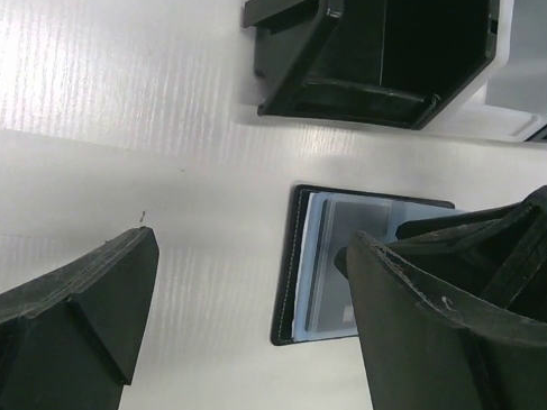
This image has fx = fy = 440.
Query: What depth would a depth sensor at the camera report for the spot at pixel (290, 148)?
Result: 27.2 centimetres
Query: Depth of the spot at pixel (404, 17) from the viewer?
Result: 28.2 centimetres
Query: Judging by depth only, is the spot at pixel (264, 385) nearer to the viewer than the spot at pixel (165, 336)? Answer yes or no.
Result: no
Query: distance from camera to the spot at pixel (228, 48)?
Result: 24.2 centimetres
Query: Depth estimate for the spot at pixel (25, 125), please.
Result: 19.6 centimetres
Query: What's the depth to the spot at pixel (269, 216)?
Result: 27.0 centimetres
